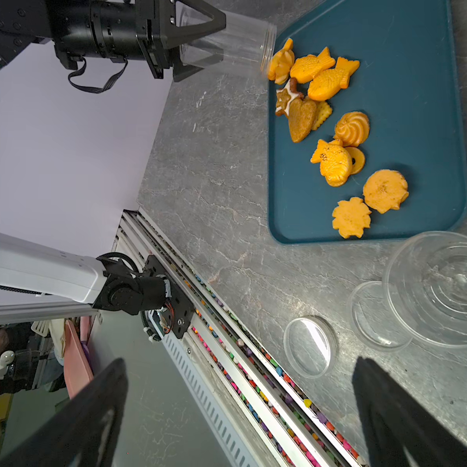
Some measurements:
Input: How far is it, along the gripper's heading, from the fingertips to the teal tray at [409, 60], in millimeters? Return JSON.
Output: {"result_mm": 267}
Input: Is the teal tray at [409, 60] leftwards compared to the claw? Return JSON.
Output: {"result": false}
